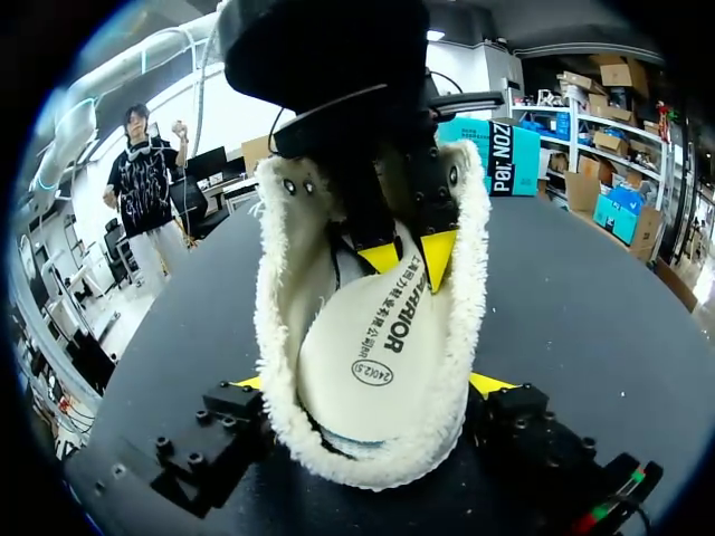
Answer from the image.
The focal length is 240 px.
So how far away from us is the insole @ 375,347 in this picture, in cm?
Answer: It's roughly 9.5cm from the lens.
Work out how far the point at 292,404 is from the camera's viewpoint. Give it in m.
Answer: About 0.063m from the camera.
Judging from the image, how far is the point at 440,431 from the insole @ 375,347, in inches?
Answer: Straight line: 1.8in.
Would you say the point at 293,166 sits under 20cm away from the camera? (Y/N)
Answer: Y
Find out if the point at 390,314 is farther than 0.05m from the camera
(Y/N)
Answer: Y
